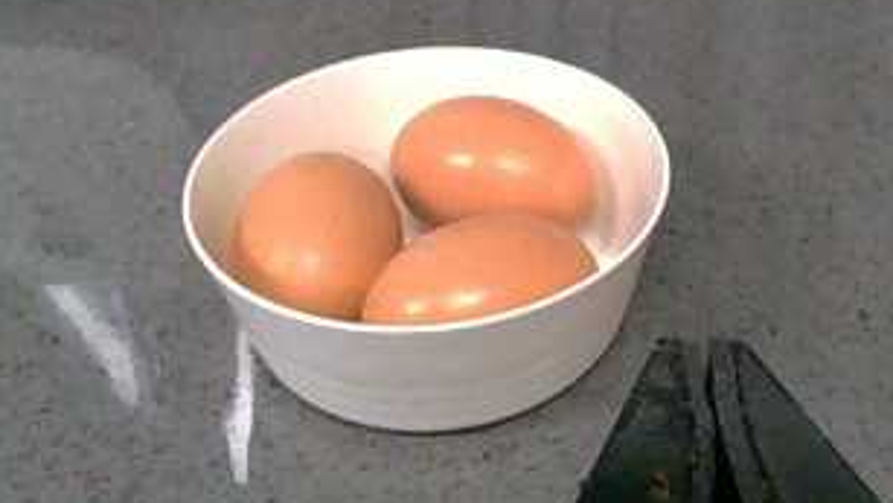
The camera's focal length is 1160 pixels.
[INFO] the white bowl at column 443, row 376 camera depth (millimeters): 250
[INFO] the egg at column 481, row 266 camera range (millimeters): 258
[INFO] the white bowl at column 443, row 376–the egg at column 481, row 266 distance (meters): 0.025
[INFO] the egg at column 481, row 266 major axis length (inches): 2.0
